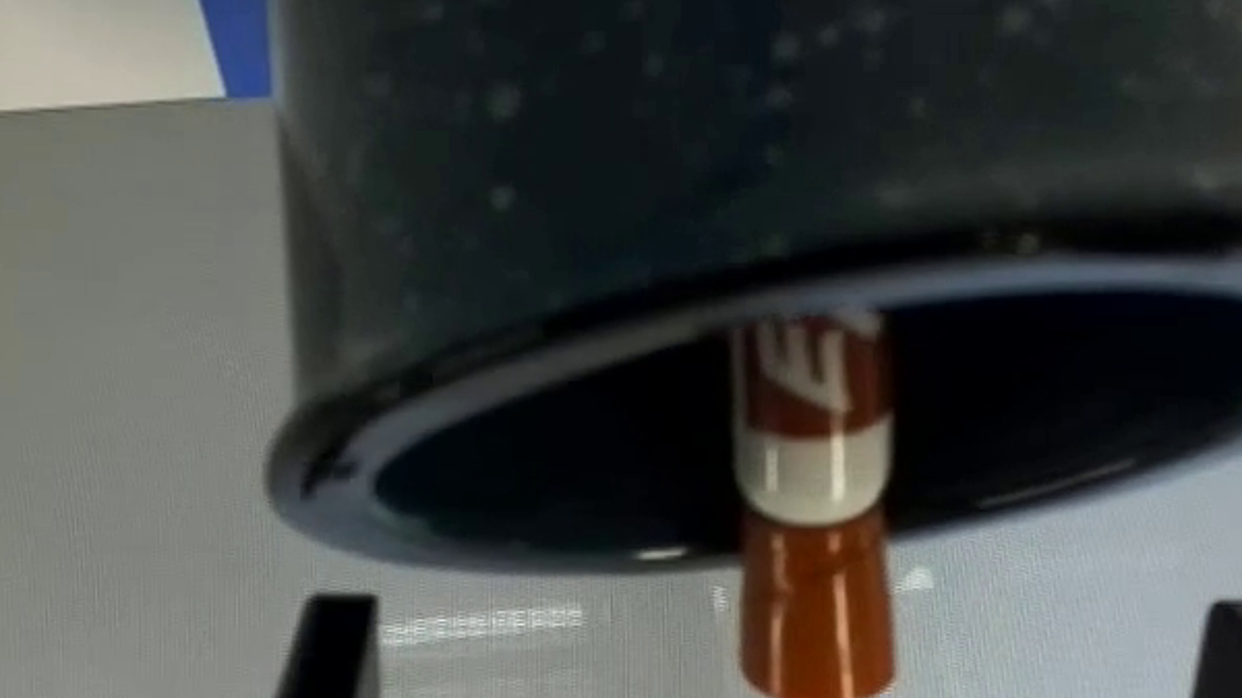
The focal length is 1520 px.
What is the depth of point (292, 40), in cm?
13.4
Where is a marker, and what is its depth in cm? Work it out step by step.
Pixel: (814, 601)
Opposite edges: (744, 517), (883, 515)
Apparent span = √((883 - 744)² + (517 - 515)²) = 139 px
Physical span ≈ 1.5 cm
Distance from the camera = focal length · physical span / apparent span = 1520 · 1.5 / 139 = 16.4 cm
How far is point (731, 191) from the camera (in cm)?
9.6
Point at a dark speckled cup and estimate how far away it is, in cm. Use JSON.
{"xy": [814, 3], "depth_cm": 9.9}
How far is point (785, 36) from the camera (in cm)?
9.9
